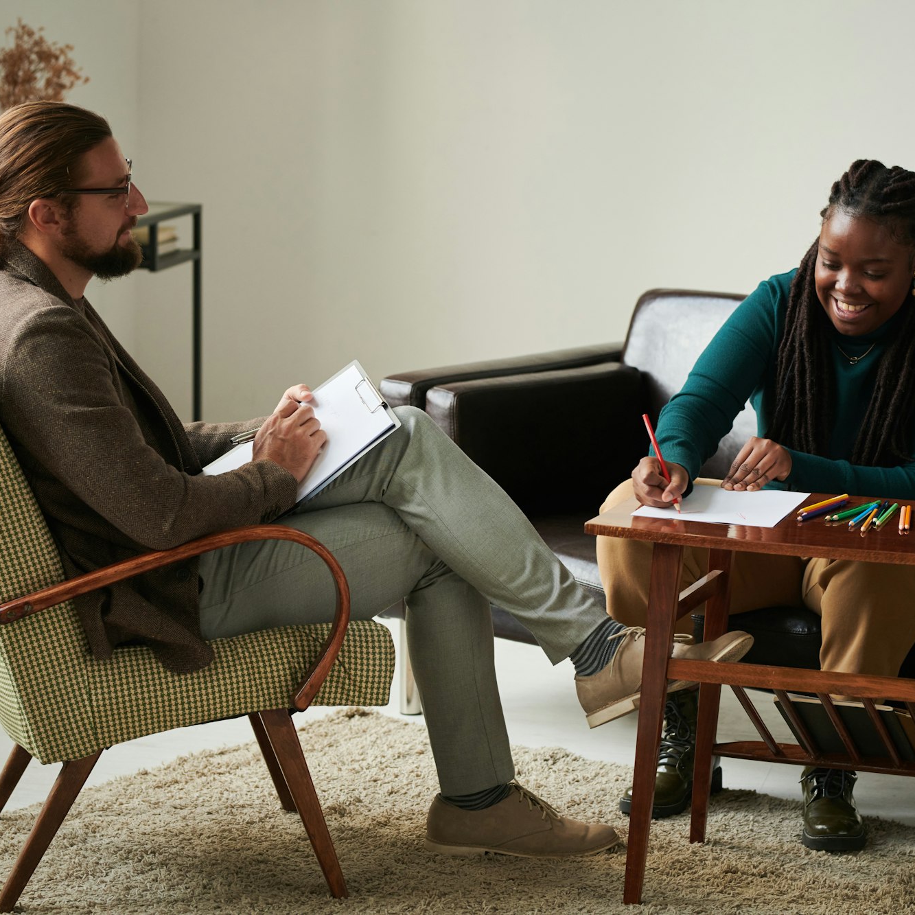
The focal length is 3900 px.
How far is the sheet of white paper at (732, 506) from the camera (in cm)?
532.2
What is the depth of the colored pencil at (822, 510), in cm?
529.2
